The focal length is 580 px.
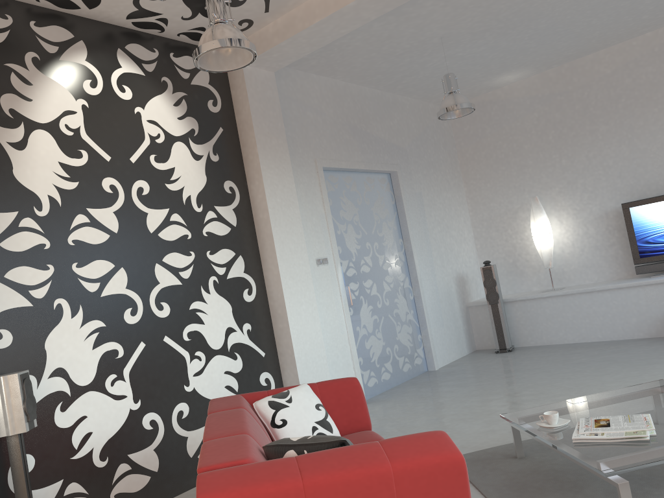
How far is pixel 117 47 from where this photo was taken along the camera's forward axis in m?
4.34

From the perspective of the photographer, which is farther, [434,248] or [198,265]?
[434,248]

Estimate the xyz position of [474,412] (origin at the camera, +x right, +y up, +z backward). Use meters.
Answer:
(1.19, -1.36, -4.78)

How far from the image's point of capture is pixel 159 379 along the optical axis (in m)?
4.12

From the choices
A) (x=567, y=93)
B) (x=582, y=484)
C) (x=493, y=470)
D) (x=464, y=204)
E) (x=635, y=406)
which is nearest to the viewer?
(x=582, y=484)

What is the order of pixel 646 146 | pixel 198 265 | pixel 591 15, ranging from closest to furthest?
pixel 198 265 → pixel 591 15 → pixel 646 146

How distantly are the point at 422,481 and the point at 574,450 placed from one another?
1147 millimetres

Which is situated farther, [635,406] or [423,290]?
[423,290]

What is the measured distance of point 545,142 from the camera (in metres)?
7.68

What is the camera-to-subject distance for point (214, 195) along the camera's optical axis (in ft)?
15.8

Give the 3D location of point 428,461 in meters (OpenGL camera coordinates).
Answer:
(0.33, -0.73, -1.97)

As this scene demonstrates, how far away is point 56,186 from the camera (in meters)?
3.79

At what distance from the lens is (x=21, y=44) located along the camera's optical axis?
3786mm

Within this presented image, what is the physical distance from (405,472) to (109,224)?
2917 mm

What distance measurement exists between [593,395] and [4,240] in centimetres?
376

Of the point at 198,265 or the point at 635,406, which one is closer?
the point at 635,406

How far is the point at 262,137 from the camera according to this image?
16.7 feet

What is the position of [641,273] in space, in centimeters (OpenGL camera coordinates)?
(369, -29, -685)

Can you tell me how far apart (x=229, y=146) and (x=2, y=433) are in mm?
2839

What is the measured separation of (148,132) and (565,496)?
3.69 m

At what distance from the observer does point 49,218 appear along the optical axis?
3.72 meters

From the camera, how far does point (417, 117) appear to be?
775 cm

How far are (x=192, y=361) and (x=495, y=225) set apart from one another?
526 centimetres
